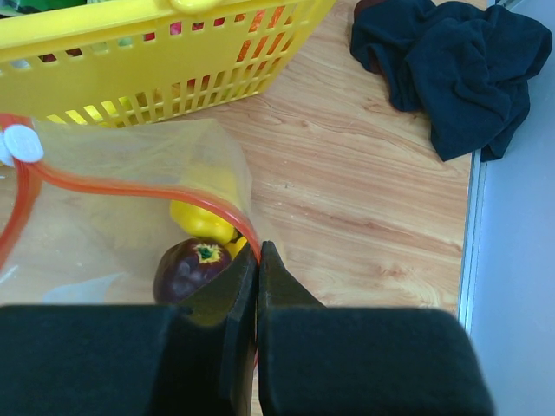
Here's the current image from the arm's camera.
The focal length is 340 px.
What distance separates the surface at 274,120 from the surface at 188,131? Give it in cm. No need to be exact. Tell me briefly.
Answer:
That's roughly 11 cm.
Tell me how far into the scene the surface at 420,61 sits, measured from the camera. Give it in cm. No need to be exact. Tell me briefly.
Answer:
43 cm.
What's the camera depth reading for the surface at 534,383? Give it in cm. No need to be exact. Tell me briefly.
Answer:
The depth is 41 cm.
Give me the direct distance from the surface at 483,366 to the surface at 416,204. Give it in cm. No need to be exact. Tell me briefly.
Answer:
My estimate is 25 cm.
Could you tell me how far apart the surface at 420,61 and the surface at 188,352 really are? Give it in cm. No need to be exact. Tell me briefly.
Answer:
48 cm
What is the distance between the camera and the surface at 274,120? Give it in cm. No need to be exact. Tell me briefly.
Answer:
Its depth is about 44 cm.
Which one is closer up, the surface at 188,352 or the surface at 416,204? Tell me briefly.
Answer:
The surface at 188,352 sits closer.
